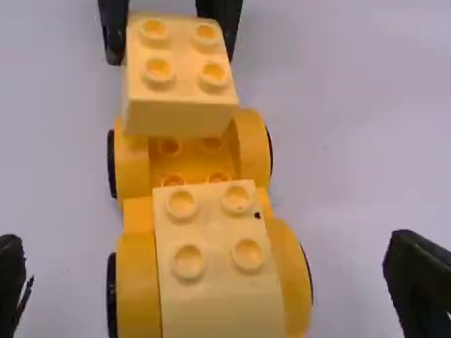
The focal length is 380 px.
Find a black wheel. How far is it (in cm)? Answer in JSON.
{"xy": [113, 321], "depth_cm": 10.7}
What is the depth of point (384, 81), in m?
0.21
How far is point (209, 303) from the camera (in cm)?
10.2
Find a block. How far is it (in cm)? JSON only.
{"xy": [180, 96], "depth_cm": 11.0}
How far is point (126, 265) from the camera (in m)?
0.11
